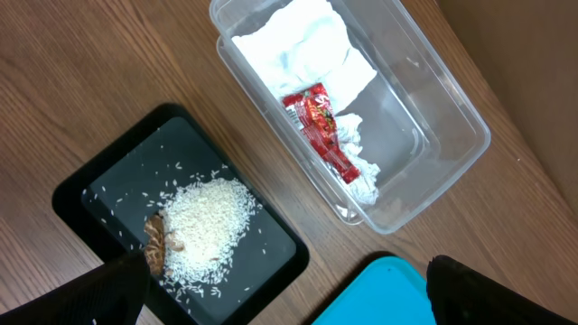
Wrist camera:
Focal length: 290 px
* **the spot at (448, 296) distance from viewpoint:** 8.4 cm
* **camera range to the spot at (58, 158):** 36.3 cm
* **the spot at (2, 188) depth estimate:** 35.3 cm
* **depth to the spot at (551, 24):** 35.5 cm
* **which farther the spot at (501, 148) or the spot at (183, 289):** the spot at (501, 148)
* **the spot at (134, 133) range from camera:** 37.6 cm
